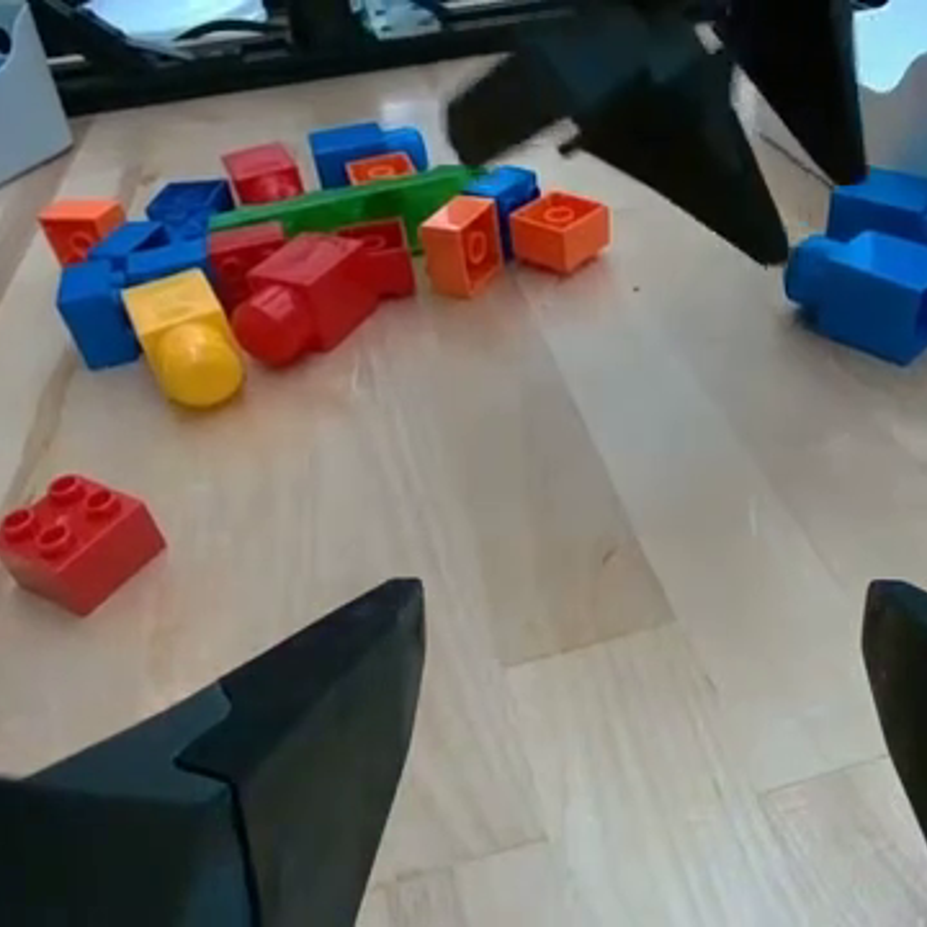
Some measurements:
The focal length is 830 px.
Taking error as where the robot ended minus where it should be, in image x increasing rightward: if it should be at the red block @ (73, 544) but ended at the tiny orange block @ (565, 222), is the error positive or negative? Positive.
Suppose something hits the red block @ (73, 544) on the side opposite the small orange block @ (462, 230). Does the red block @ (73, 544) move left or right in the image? Right.
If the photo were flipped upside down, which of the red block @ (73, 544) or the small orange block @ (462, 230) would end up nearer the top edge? The red block.
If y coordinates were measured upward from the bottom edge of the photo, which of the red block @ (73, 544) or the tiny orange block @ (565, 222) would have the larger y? The tiny orange block.
